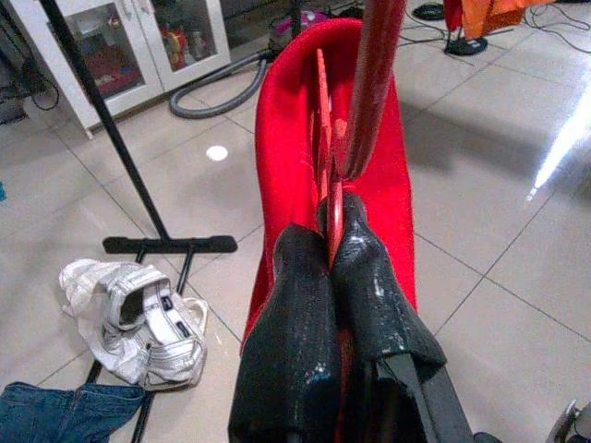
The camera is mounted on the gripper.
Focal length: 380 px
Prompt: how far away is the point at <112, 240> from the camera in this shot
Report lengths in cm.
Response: Estimated at 104.5 cm.

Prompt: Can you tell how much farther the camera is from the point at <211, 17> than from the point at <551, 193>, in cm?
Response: The point at <211, 17> sits 36.6 cm further back.

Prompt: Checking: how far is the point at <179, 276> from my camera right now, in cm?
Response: The point at <179, 276> sits about 97.9 cm away.

